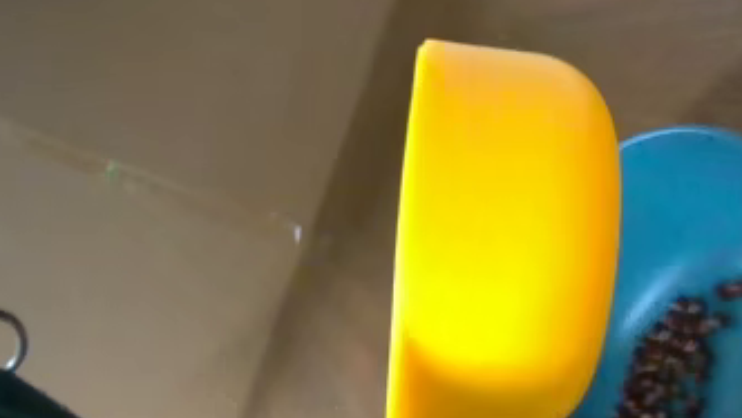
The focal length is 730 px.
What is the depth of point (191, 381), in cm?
103.2
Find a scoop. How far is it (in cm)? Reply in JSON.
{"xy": [510, 191], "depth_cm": 10.4}
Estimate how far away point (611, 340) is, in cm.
31.8
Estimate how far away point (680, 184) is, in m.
0.26
